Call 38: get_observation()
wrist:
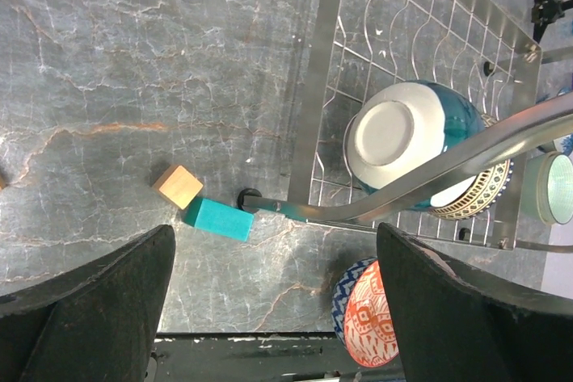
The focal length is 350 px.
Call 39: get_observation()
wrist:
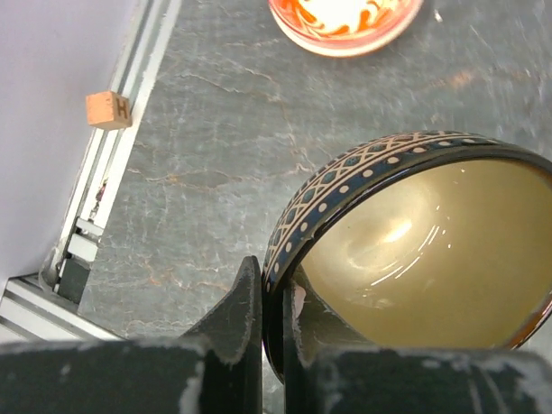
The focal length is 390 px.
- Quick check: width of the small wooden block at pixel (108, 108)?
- 1.6 inches
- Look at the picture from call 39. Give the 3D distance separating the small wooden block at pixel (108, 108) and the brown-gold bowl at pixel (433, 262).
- 13.2 inches
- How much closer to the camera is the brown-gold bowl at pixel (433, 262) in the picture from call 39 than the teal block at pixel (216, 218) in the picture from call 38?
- 4.5 inches
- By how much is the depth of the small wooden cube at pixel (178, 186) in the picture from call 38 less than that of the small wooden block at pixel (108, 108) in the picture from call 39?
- 4.4 inches
